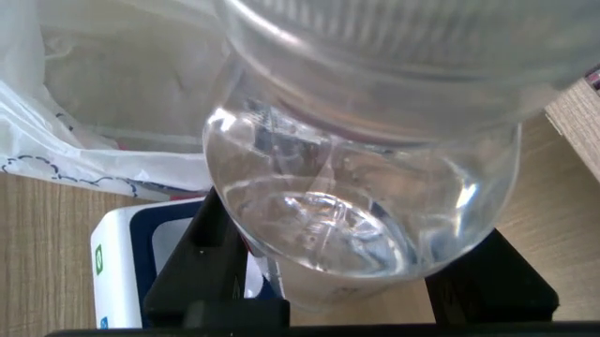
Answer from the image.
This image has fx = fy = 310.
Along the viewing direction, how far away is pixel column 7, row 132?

8.1 in

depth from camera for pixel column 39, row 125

7.7 in

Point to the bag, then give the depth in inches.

column 93, row 111, 11.3 in

